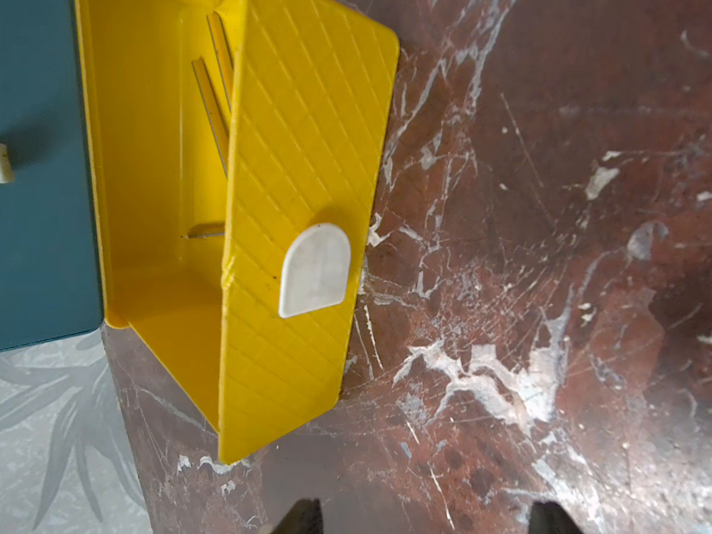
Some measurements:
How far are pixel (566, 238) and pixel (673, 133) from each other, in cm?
about 4.1 centimeters
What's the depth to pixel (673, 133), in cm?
about 10.2 centimeters
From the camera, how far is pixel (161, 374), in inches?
about 18.7 inches
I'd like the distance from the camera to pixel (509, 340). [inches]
about 5.8 inches
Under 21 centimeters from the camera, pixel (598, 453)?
yes
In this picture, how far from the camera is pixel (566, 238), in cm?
about 12.8 centimeters
